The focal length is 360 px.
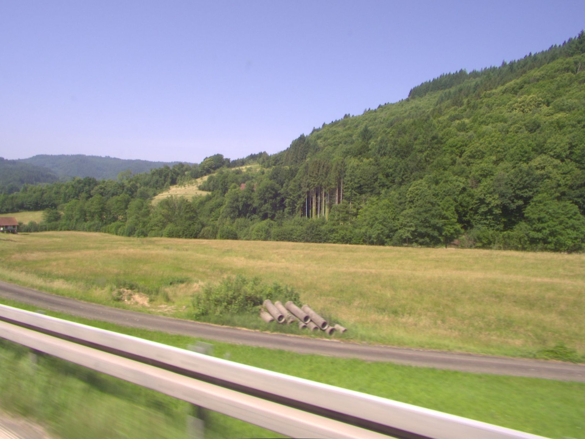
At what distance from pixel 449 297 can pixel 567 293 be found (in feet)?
43.2

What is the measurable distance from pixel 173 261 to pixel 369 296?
40.0 metres

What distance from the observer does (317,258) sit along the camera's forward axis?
257ft

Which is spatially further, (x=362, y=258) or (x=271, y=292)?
(x=362, y=258)

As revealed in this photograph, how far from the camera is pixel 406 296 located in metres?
43.5

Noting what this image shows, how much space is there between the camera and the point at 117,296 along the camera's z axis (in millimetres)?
29797

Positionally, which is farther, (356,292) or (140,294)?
(356,292)

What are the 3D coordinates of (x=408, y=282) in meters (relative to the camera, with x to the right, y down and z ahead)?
(15.50, 8.10, 48.43)

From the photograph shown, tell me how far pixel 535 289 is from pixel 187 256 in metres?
58.5

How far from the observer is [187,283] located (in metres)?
49.1

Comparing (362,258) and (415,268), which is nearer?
(415,268)

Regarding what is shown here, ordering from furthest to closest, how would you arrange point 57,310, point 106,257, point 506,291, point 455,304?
point 106,257
point 506,291
point 455,304
point 57,310

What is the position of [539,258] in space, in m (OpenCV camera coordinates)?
(52.83, 8.08, 78.61)

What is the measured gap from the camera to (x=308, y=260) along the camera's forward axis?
76.6 metres

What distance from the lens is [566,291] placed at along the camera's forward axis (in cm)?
4313

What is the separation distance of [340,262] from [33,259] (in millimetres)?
60162

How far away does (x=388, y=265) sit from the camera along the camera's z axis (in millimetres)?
70004

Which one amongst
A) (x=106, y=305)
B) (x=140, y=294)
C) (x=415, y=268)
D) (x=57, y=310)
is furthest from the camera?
(x=415, y=268)

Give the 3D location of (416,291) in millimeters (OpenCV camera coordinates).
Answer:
(15336, 8583, 45019)

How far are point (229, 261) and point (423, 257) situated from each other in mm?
41593

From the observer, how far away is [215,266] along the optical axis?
61.6 metres

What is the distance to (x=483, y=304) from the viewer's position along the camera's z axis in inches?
1581

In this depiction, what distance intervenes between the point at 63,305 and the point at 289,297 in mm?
17328
